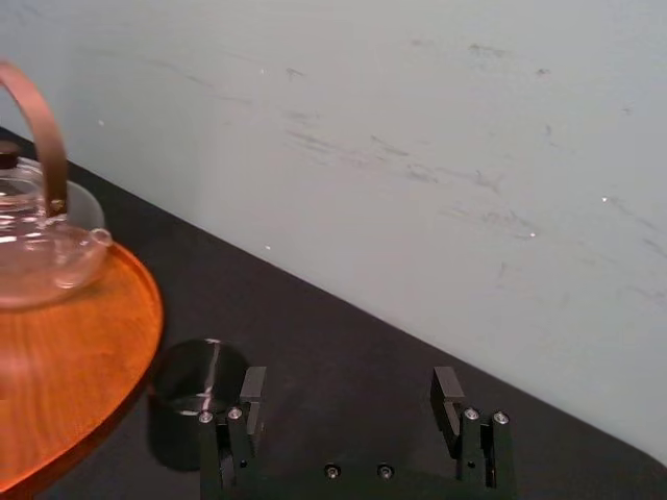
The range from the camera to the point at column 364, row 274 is 46 centimeters.
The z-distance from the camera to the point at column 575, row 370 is 40 centimeters.
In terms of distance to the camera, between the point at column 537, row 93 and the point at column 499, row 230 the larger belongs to the point at column 499, row 230.
